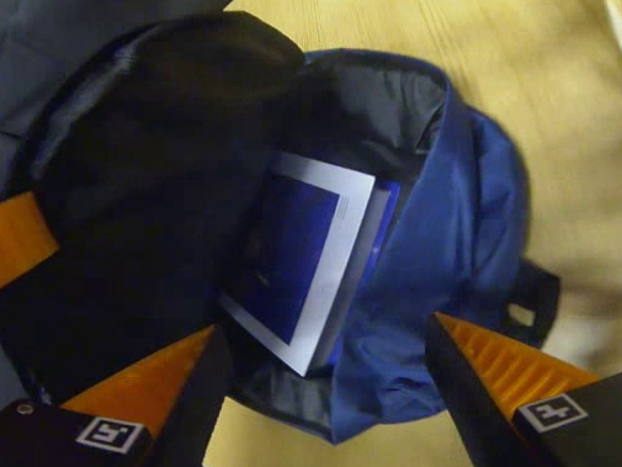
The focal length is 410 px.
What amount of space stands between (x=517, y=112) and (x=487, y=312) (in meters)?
0.146

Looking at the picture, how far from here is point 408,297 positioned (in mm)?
221

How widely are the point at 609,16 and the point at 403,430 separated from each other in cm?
37.7

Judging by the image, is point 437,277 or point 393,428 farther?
point 393,428

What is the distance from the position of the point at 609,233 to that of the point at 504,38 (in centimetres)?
16.9

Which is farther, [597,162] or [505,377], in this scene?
[597,162]

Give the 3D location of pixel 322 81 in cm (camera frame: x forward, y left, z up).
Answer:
(24.3, -0.8, 11.4)

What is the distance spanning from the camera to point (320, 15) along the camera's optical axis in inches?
14.74

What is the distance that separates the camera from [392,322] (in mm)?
224

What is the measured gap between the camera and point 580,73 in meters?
0.187

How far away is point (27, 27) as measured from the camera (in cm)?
43.2

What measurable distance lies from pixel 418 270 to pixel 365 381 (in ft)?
0.299

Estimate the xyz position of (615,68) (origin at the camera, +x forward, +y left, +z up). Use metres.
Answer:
(0.170, -0.195, 0.104)

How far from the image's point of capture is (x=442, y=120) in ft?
0.649

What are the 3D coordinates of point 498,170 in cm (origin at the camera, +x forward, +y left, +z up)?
(20.7, -10.9, 3.7)

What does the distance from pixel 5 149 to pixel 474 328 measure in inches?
33.11

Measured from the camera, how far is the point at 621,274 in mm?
183

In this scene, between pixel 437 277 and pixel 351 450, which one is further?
pixel 351 450

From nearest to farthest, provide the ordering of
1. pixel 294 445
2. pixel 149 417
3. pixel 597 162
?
pixel 149 417, pixel 597 162, pixel 294 445

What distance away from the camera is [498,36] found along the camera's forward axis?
0.742 ft

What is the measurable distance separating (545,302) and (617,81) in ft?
0.537

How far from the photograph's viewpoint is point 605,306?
0.623 ft

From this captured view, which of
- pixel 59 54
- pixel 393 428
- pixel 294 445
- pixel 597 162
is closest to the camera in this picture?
pixel 597 162
